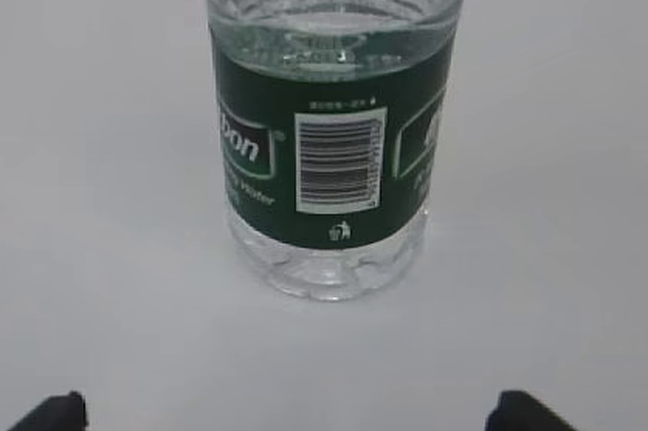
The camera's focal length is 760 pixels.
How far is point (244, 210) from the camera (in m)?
0.207
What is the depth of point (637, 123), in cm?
28.0
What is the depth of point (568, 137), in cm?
27.5
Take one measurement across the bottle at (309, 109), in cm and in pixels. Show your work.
Actual size ≈ 5.5 cm
Edges: (219, 109), (441, 109)
Size in the image = 441 − 219 = 222 px
